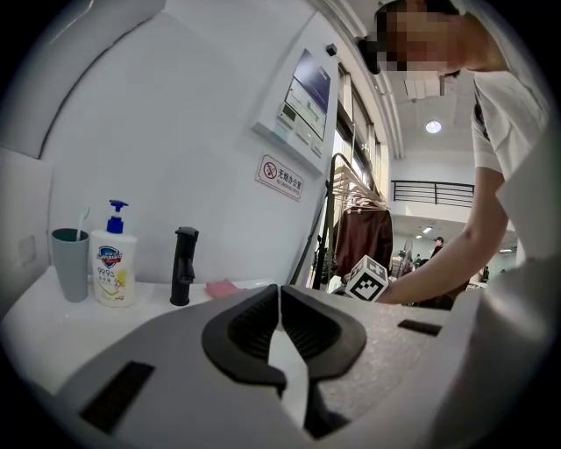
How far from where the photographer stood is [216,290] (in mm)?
318

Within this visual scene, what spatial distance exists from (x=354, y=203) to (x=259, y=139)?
113.1cm

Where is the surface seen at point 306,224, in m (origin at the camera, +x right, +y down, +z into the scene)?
(0.145, 0.016, 0.679)

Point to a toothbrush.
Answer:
[81, 219]

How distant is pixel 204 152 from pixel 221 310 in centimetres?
41.2

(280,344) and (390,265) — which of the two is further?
(390,265)

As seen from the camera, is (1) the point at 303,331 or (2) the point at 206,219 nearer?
(1) the point at 303,331

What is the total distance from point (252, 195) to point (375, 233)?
106.0 centimetres

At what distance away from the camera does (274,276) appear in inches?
22.30

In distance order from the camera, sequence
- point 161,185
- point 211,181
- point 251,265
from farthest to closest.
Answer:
point 251,265 > point 211,181 > point 161,185

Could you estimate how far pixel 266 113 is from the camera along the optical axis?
1.304 feet

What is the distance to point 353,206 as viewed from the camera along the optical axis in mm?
1199

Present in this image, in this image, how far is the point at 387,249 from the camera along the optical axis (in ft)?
2.83

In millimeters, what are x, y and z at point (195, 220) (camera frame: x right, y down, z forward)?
(-236, -4, 337)

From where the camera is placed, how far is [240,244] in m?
0.44

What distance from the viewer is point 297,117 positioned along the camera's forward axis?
492mm

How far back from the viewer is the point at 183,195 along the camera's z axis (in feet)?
1.01

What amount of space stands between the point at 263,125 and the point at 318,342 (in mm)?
535
